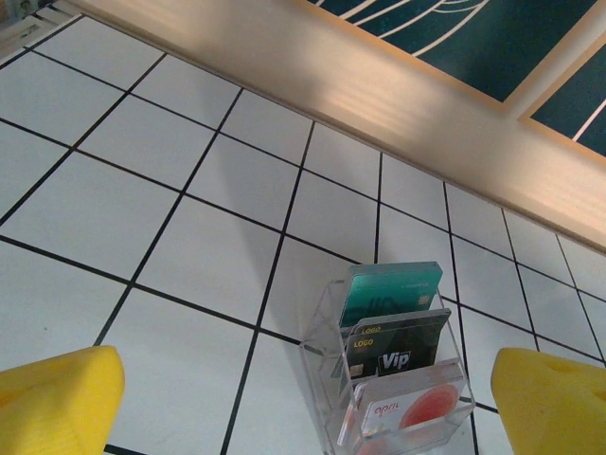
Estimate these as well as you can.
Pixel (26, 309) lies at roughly 238mm from the camera.
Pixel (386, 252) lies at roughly 395mm from the camera.
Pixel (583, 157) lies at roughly 504mm from the camera.
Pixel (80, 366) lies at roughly 79mm from the camera.
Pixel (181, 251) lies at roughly 304mm from the camera.
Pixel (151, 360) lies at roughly 249mm from the camera.
